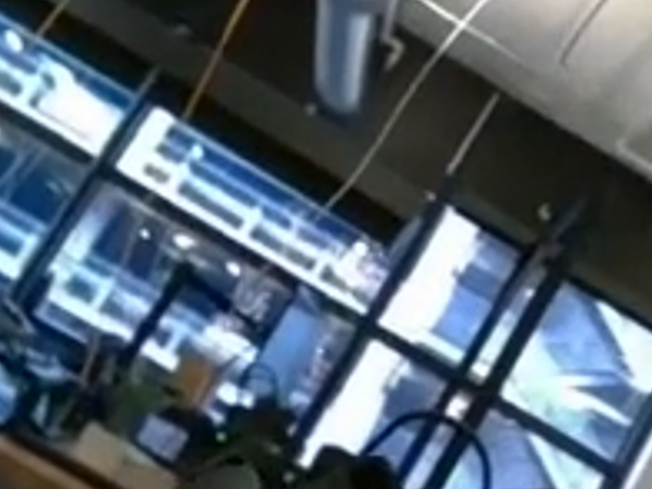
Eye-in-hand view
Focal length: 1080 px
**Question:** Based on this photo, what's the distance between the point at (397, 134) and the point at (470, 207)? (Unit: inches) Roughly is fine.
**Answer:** around 18 in

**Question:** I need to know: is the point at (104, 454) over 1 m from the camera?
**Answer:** yes

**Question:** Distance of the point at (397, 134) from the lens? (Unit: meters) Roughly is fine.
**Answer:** around 4.90 m

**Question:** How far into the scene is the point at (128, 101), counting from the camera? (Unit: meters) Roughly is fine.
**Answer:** around 4.83 m

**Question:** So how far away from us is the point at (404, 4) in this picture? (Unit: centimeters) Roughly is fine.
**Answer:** around 474 cm

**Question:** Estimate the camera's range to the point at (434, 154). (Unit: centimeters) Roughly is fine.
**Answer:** around 489 cm

